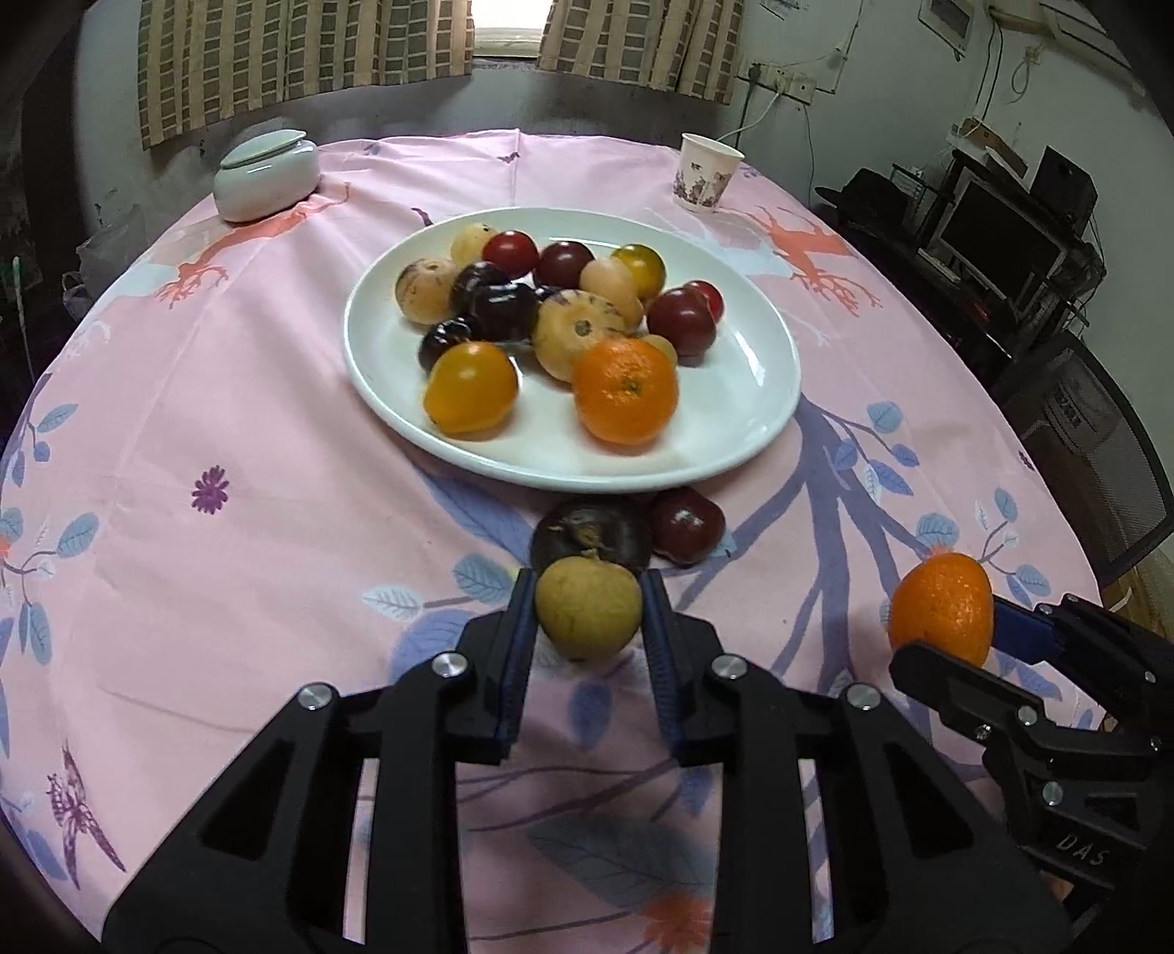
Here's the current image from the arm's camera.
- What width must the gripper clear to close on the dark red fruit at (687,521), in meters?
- Roughly 0.031 m.
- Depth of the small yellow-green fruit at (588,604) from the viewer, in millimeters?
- Roughly 106 mm.
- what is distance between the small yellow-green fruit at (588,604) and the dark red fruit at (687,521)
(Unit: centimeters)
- Roughly 7.7 cm.
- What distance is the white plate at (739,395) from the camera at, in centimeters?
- Roughly 24.0 cm.
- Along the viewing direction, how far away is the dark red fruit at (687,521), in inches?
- Roughly 6.8 in.
